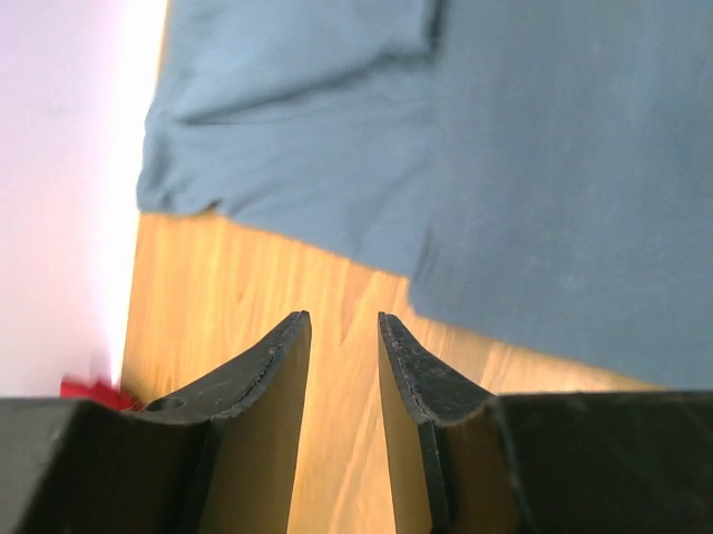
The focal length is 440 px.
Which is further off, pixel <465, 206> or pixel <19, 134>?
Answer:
My answer is pixel <19, 134>.
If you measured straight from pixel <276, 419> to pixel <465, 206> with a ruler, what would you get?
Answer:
The distance is about 6.4 inches.
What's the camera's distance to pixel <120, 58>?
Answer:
Its depth is about 13.9 inches.
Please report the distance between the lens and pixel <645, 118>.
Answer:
It's roughly 6.9 inches from the lens.
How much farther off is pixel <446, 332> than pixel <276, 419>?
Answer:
Roughly 5.6 inches.
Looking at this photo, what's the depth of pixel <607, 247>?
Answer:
Approximately 7.3 inches.
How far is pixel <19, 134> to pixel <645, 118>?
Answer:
Roughly 15.4 inches.
